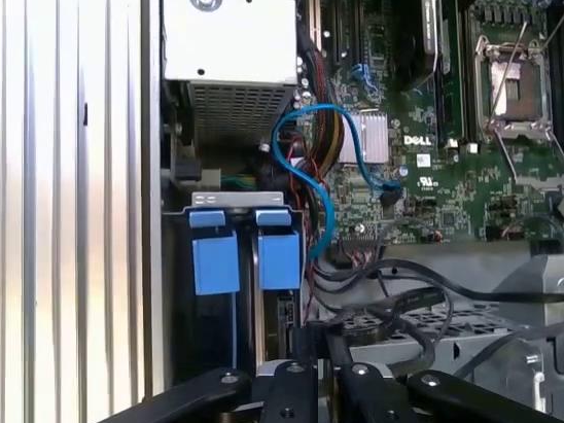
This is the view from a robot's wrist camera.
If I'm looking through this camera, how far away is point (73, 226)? 32.6cm
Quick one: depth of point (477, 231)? 37.3cm
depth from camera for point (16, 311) 31.2cm
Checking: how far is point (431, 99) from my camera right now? 36.8cm
